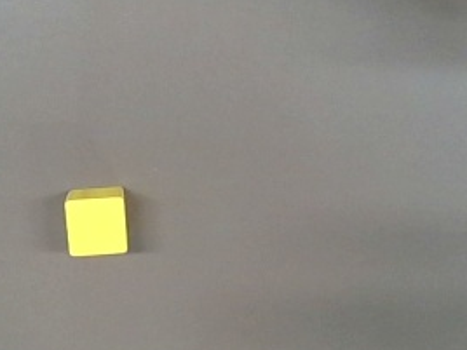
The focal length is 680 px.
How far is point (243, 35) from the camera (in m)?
0.591
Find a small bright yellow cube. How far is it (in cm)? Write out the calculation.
Location: (94, 211)
Edges: (93, 189), (98, 255)
Span in pixels = sqrt((98 - 93)^2 + (255 - 189)^2) = 66 px
Actual span: about 5.6 cm
Distance = focal length * actual span / span in pixels = 680 * 5.6 / 66 = 57.7 cm
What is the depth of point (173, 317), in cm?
64.1
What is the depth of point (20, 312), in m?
0.640
